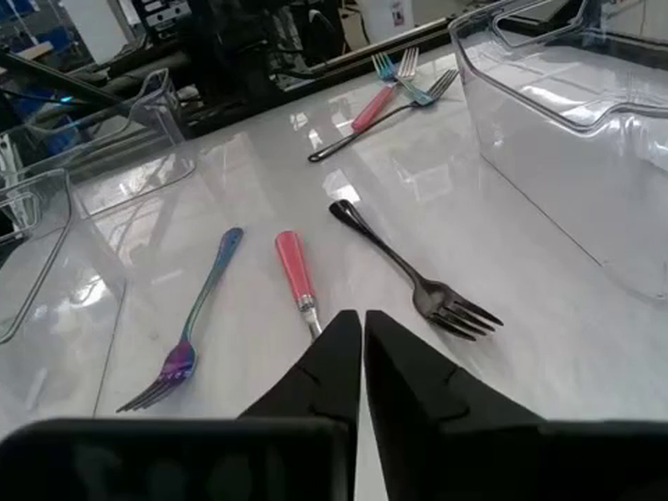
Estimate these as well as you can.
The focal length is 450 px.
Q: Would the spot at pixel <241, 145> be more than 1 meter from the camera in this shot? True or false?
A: False.
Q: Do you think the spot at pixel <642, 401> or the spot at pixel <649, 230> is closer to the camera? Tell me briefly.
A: The spot at pixel <642, 401>, by the look of it.
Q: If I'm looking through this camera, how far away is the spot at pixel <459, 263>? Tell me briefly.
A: It's roughly 0.287 meters from the lens.
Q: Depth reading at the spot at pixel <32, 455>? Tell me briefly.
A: 0.033 meters, roughly.
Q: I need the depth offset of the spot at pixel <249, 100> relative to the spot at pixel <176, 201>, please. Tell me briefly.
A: My estimate is 0.191 meters.
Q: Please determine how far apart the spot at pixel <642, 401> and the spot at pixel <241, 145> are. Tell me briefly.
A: About 0.485 meters.
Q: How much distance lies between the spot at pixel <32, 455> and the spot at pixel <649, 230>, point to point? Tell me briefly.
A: Approximately 0.309 meters.
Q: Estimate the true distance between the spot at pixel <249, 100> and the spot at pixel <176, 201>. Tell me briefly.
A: 0.261 meters
